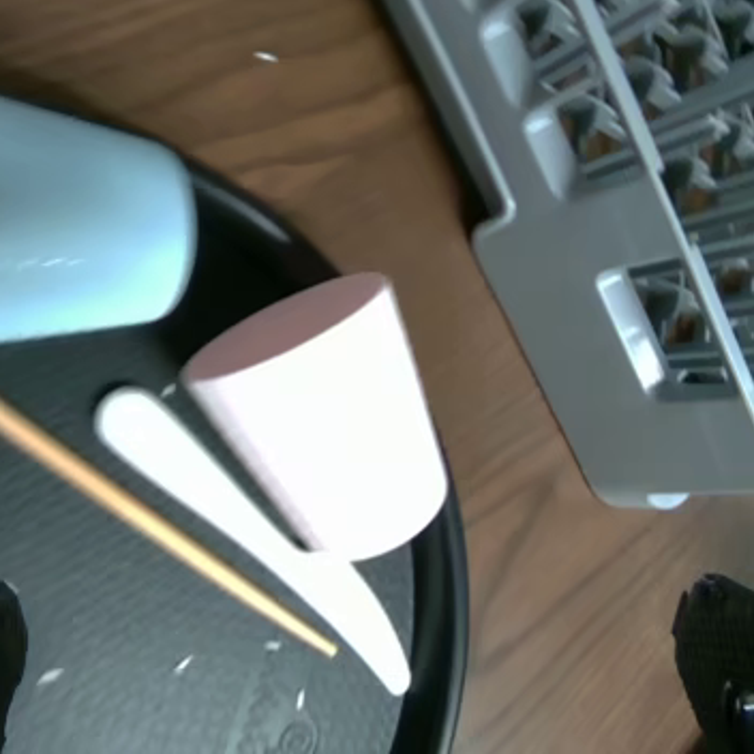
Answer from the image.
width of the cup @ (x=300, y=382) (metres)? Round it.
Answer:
0.06 metres
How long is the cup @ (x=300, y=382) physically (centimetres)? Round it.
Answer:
10 centimetres
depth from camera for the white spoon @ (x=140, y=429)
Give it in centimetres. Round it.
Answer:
25 centimetres
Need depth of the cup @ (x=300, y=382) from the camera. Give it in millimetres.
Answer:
216 millimetres
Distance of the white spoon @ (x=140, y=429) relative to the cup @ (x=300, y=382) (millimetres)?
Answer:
71 millimetres
